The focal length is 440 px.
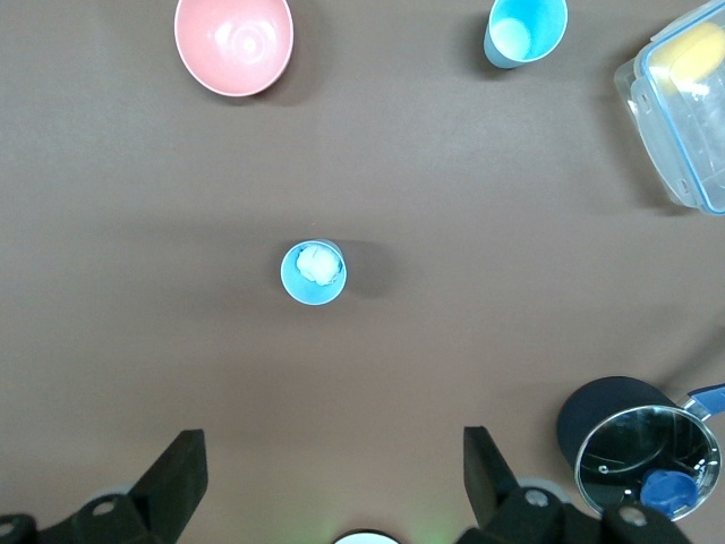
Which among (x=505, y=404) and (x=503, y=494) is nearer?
(x=503, y=494)

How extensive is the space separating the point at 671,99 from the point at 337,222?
0.40 metres

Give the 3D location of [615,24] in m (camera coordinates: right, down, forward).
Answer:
(0.285, -0.284, 0.494)

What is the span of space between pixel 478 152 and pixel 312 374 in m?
0.38

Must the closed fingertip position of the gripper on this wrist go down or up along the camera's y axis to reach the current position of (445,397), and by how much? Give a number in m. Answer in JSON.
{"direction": "down", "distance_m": 0.116}

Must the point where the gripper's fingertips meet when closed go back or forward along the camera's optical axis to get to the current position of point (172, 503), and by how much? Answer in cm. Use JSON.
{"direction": "back", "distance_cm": 4.0}

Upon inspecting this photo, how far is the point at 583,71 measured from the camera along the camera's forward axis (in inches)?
20.02

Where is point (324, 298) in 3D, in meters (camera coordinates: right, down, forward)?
(-0.052, 0.031, 0.556)

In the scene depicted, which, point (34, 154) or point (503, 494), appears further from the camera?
point (34, 154)

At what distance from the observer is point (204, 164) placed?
56.7 cm

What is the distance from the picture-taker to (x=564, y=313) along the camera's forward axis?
58.1cm

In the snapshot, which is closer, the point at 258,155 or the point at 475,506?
the point at 475,506

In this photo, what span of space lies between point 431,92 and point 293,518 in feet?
2.17

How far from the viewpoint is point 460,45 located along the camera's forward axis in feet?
1.68

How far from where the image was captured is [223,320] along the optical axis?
61.9cm

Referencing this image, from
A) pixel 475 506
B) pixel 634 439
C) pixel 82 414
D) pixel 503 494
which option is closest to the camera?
pixel 503 494

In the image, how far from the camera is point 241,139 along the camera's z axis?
0.56m

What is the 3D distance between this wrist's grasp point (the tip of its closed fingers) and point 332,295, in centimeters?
39.3

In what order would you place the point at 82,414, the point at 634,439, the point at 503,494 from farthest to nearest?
the point at 82,414 > the point at 634,439 > the point at 503,494

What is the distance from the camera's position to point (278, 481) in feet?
2.22

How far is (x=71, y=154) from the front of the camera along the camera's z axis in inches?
22.68

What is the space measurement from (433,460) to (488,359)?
17.9 cm

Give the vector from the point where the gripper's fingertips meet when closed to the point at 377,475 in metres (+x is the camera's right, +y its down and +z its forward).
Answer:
(0.030, 0.246, 0.499)

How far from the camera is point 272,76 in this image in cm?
51.5

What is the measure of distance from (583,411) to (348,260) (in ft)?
1.20

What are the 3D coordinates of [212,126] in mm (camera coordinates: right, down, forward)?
(-194, -188, 555)

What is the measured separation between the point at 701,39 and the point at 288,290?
1.735ft
